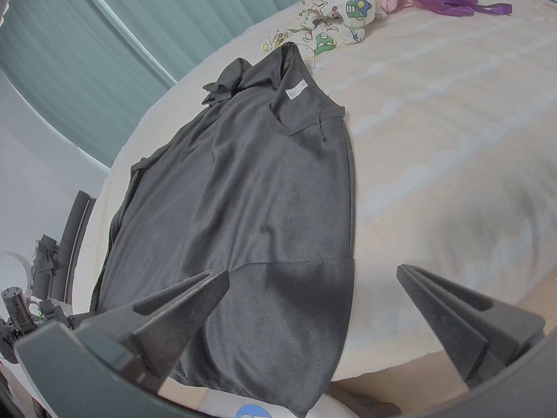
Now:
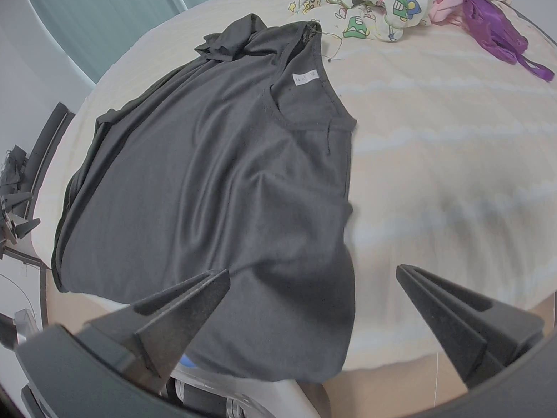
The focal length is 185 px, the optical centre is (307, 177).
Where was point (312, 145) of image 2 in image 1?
[313, 139]
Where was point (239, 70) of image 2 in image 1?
[240, 103]
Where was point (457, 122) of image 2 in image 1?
[438, 77]
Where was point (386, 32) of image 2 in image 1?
[350, 35]
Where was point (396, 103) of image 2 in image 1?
[378, 83]
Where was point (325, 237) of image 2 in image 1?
[347, 210]
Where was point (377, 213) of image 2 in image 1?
[391, 173]
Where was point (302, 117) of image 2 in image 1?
[299, 122]
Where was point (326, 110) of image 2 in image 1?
[318, 110]
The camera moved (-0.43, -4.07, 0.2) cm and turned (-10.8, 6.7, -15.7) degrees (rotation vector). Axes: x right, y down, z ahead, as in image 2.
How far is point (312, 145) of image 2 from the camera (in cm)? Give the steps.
Same point in image 1: (313, 139)
Lens distortion: small
Without the rotation = (313, 139) rotated by (10.8, -6.7, 15.7) degrees = (307, 101)
Shift in y = 101 - 145 = -44 px
Pixels from centre = 101 - 177 = -76 px
Depth = (focal length × move down - pixels from centre × move ahead) / shift = (185 × (-4.07) - (-76) × 0.2) / (-44) = (-752.95 - (-15.2)) / (-44) = -737.75 / (-44) = 16.8 cm
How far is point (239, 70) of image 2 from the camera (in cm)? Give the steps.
Same point in image 1: (240, 103)
Lens distortion: too large to triangulate
Depth ≈ 22.6 cm
